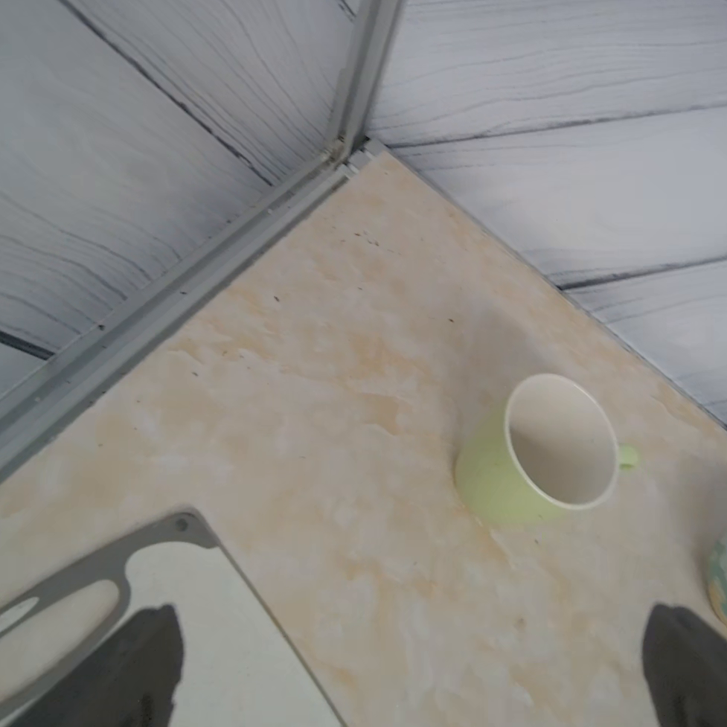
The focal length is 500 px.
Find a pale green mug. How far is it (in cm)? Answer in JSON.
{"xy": [542, 458], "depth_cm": 35.9}
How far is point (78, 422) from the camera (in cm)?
31.6
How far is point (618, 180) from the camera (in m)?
0.443
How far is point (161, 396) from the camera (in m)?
0.339
